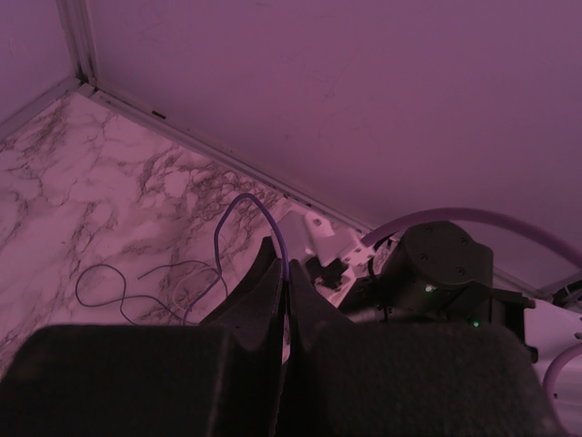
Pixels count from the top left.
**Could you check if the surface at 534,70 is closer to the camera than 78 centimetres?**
yep

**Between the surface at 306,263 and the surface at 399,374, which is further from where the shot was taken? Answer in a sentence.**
The farther one is the surface at 306,263.

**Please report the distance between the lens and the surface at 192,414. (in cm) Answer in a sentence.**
It's roughly 2.9 centimetres from the lens.

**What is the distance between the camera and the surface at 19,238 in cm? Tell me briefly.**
48.7 centimetres, roughly.

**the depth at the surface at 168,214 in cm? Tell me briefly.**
About 56.9 centimetres from the camera.

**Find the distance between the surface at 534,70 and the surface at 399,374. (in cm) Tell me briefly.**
Somewhere around 52.7 centimetres.

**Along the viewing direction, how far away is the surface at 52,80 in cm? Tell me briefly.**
64.1 centimetres from the camera.

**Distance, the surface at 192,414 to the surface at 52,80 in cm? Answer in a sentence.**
My estimate is 79.3 centimetres.

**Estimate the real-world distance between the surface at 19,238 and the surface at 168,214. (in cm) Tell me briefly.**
Roughly 20.0 centimetres.

